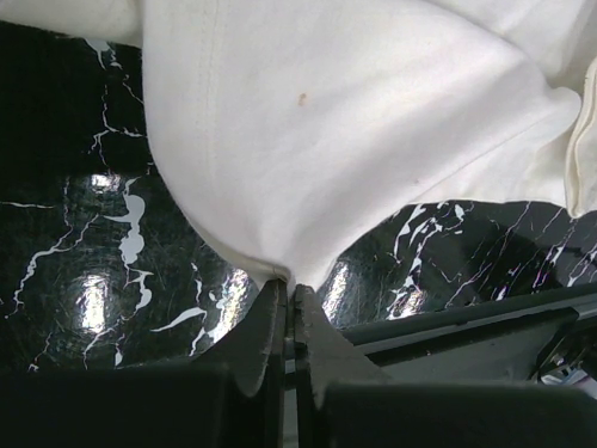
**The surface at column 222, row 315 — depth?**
210 mm.

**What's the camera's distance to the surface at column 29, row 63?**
121 mm.

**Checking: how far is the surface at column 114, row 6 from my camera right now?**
108 mm.

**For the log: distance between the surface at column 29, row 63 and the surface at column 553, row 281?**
394 mm.

